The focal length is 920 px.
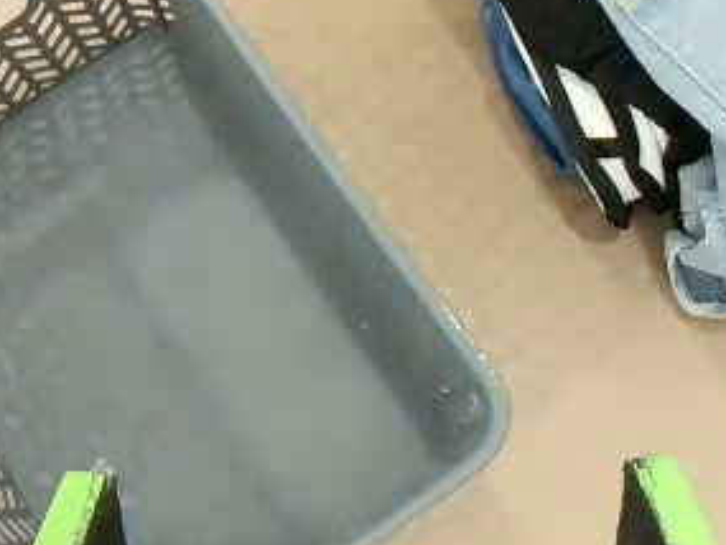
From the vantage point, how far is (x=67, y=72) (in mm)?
483

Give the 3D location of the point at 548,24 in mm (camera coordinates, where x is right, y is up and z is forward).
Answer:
(85, 112, 403)

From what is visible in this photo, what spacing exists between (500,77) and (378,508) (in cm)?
23.0

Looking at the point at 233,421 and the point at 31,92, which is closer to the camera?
the point at 233,421

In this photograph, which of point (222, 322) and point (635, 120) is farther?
point (222, 322)

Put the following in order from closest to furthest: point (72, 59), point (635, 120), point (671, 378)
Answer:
point (635, 120)
point (671, 378)
point (72, 59)

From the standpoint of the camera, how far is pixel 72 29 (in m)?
0.45

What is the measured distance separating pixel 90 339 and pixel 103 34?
165 millimetres

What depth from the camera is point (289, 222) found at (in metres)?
0.46

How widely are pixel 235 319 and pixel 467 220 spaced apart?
126mm

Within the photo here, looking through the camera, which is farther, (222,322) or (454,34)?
(454,34)

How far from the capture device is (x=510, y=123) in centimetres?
47.2

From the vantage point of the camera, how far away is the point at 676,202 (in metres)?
0.43

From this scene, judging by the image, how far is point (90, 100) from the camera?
1.584 ft

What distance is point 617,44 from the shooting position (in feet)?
1.29

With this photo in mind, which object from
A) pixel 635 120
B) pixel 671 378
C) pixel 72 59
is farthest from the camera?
pixel 72 59

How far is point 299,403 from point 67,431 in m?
0.12

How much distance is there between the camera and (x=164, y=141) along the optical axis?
475 millimetres

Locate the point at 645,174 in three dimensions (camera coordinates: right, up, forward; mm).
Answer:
(133, 45, 418)

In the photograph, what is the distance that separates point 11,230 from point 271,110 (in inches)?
7.09

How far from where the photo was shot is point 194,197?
0.47m

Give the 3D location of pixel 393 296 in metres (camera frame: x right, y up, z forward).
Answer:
(0.012, -0.010, 0.376)

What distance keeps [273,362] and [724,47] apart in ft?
0.83
